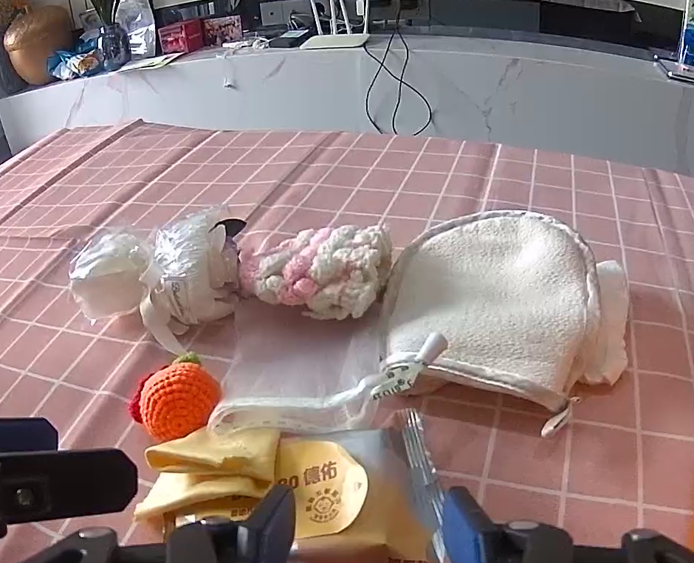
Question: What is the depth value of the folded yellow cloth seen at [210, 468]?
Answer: ~212 mm

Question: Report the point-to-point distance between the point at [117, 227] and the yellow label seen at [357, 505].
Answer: ~400 mm

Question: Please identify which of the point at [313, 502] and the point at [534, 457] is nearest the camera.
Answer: The point at [313, 502]

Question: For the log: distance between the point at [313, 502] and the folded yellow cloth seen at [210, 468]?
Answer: ~46 mm

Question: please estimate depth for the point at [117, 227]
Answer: ~494 mm

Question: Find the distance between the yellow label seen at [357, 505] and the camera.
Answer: ~190 mm

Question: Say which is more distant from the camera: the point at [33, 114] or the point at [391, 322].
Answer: The point at [33, 114]

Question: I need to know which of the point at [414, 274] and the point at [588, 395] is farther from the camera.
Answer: The point at [414, 274]

